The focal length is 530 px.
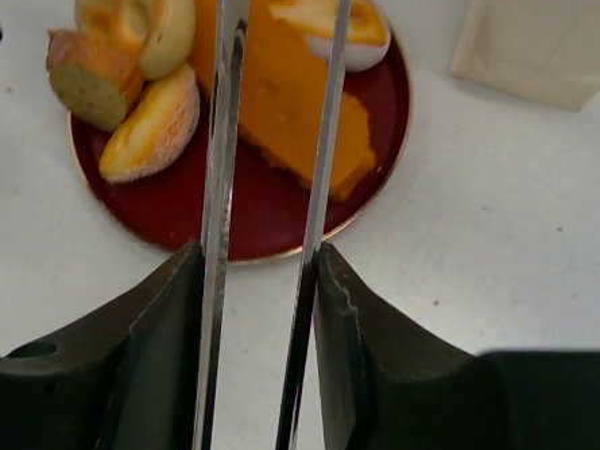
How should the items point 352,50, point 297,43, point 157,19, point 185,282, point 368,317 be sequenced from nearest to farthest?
1. point 368,317
2. point 185,282
3. point 157,19
4. point 297,43
5. point 352,50

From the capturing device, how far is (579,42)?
1.256 ft

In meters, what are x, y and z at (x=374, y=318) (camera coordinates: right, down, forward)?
(0.013, 0.016, 0.093)

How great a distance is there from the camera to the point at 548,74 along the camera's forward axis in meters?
0.426

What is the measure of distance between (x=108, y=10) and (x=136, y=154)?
128 mm

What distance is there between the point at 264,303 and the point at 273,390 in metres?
0.068

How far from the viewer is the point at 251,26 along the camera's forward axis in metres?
0.427

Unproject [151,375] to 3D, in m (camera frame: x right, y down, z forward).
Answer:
(-0.025, 0.025, 0.088)

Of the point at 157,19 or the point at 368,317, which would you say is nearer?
the point at 368,317

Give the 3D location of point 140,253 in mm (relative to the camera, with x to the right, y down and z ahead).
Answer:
(-137, 25, 451)

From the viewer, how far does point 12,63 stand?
1.643ft

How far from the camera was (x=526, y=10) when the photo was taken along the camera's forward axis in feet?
1.218

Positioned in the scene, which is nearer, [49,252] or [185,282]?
[185,282]

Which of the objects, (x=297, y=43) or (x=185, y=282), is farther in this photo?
(x=297, y=43)

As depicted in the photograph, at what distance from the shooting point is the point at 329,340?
10.2 cm

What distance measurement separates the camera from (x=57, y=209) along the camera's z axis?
0.463 m

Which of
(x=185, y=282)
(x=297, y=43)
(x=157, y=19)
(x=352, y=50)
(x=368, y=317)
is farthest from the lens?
(x=352, y=50)

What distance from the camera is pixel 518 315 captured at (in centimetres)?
43.1

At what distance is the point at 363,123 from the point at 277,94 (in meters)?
0.074

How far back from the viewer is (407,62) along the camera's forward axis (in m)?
0.490

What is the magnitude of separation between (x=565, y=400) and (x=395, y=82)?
464 millimetres

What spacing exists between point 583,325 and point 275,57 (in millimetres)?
326

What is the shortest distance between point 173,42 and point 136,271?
0.193 metres
